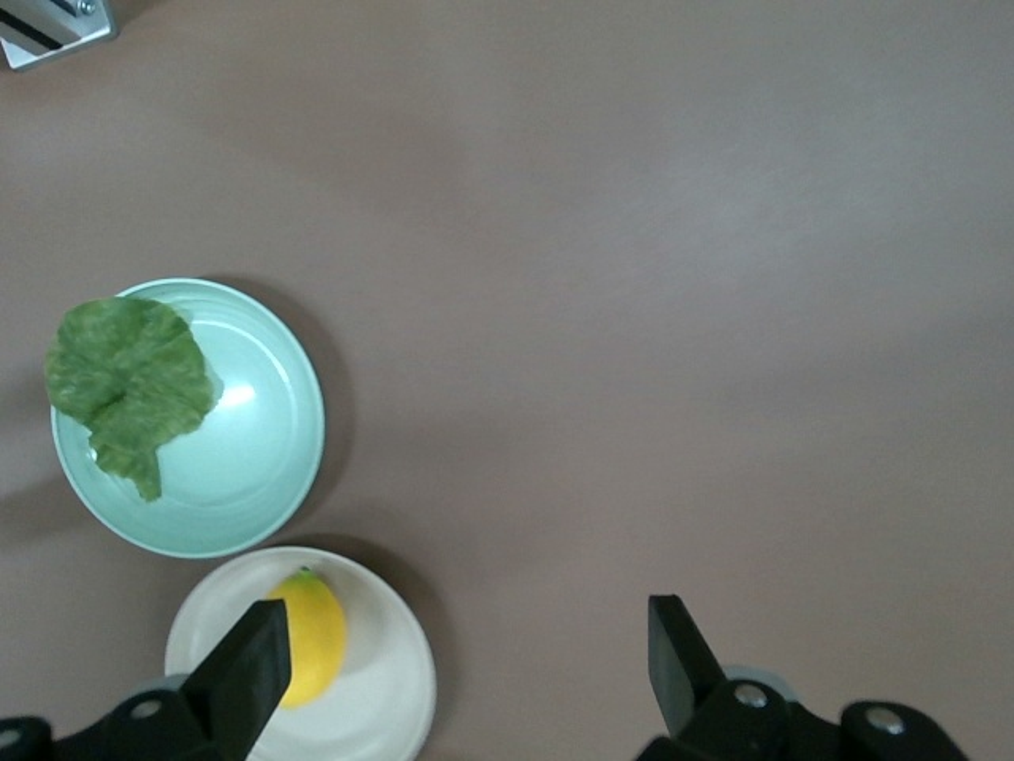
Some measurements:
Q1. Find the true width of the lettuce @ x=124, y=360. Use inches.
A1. Just about 4.4 in.

